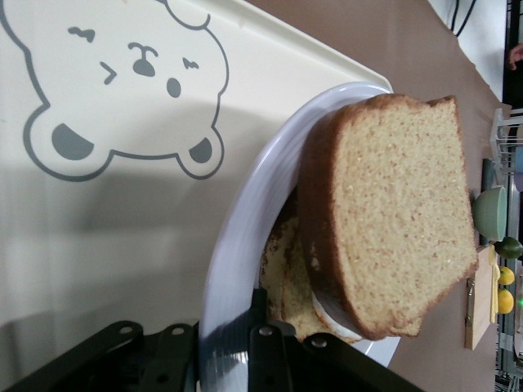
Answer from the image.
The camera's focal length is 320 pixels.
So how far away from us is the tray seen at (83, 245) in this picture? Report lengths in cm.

Approximately 14.6 centimeters.

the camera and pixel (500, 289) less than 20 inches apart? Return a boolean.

false

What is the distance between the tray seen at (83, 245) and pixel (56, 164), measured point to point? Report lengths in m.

They're about 0.038 meters apart.

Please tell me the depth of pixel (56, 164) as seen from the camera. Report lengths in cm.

13.7 centimeters.

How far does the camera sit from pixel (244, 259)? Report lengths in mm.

About 124 millimeters from the camera.

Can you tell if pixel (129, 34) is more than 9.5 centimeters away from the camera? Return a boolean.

true

